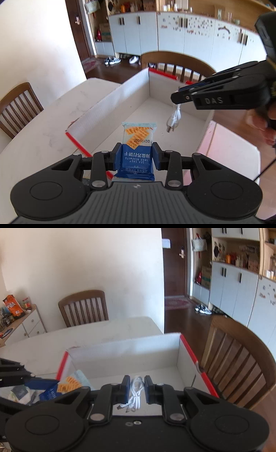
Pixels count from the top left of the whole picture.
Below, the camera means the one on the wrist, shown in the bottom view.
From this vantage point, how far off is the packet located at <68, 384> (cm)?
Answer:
Roughly 16.7 centimetres
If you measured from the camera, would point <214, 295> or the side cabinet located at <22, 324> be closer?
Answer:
The side cabinet located at <22, 324>
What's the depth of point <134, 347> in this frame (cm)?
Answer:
Roughly 31.2 centimetres
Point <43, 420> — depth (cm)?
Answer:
Roughly 4.3 centimetres
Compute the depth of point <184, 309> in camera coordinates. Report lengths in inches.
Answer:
Roughly 96.5 inches
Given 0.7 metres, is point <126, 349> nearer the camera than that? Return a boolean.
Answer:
True
